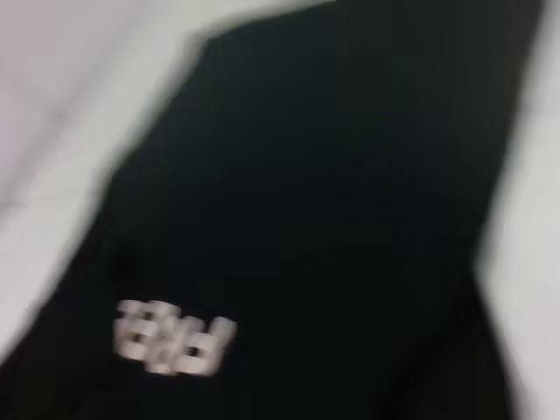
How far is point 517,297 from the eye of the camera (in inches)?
11.54

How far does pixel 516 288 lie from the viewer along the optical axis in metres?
0.297

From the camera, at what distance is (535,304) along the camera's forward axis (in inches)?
11.27

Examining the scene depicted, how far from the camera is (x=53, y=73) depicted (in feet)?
2.994

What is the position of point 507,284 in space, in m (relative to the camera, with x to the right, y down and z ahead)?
(0.125, 0.042, 0.301)

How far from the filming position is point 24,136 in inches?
35.16

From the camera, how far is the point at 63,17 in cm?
91.3

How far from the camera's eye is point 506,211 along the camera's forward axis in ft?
1.079

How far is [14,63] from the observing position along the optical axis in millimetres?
875

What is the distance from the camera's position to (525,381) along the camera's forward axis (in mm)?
263
